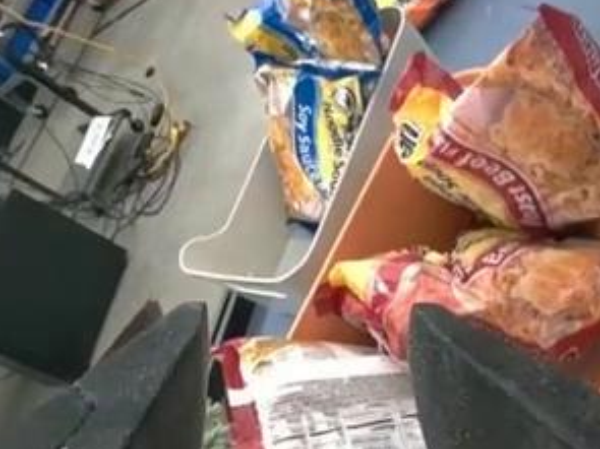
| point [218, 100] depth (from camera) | 2.89 m |
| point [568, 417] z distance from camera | 0.07 m |
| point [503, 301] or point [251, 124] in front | point [503, 301] |
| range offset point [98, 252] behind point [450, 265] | 2.36 m |
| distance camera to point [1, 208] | 2.39 m |
